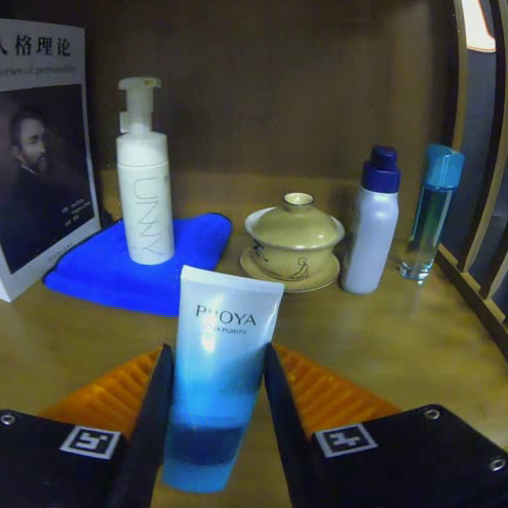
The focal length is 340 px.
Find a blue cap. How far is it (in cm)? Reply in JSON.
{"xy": [381, 172], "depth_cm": 22.2}
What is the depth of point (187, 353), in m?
0.12
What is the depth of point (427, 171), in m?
0.24
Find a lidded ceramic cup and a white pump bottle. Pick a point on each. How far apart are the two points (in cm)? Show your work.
Lidded ceramic cup: at (295, 239), depth ≈ 24.0 cm
White pump bottle: at (145, 194), depth ≈ 26.6 cm
Offset across the image ≈ 12.1 cm
Depth offset = 26.6 - 24.0 = 2.6 cm
Straight-line distance = sqrt(offset across the image^2 + depth offset^2) = sqrt(12.1^2 + 2.6^2) = 12.4 cm
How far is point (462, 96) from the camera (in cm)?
25.2
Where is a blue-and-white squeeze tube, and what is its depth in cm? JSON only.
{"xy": [229, 312], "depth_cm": 12.3}
